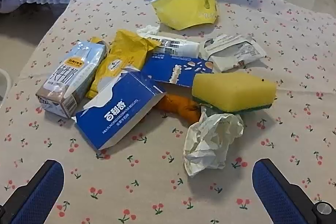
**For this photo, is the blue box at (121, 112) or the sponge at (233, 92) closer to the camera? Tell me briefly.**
I'd say the sponge.

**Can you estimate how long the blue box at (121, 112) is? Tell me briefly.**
11 centimetres, roughly.

